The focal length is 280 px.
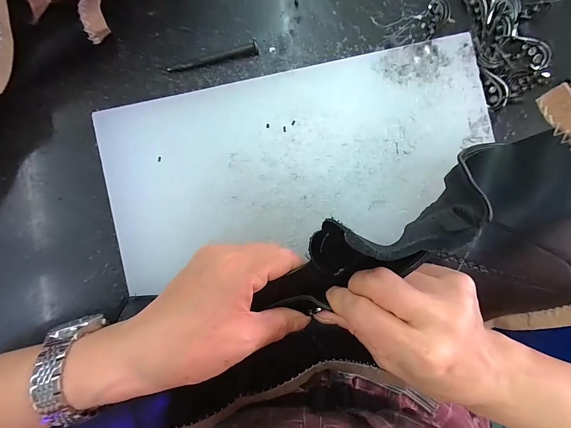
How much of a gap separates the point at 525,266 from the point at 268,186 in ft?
0.646

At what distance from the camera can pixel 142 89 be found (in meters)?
0.245

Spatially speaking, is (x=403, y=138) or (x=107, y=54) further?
(x=107, y=54)

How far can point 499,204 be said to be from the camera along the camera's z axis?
0.624ft

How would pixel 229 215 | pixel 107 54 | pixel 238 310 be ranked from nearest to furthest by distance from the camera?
pixel 238 310, pixel 229 215, pixel 107 54

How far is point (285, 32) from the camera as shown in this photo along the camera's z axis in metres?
0.247

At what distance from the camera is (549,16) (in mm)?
249

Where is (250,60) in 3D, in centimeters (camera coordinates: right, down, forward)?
(-3.1, -13.5, 24.8)

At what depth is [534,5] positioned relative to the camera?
24.3 cm

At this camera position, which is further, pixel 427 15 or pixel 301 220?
pixel 427 15

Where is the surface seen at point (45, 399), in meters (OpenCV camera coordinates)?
(-0.115, 0.089, 0.135)

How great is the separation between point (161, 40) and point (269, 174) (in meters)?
0.159

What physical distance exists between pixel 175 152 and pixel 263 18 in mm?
144

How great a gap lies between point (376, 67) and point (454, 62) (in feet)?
0.200

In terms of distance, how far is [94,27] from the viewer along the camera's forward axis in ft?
0.723

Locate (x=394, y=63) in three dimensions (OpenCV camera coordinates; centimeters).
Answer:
(8.5, -11.7, 22.0)

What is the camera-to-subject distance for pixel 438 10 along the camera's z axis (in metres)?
0.247

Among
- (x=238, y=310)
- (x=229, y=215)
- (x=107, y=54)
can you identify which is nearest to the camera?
(x=238, y=310)

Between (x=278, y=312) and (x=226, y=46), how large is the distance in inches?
8.95

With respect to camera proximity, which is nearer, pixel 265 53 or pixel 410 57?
pixel 410 57

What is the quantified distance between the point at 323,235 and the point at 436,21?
0.220 meters

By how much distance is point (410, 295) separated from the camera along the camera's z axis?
0.152 metres

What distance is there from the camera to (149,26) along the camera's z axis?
0.824 ft
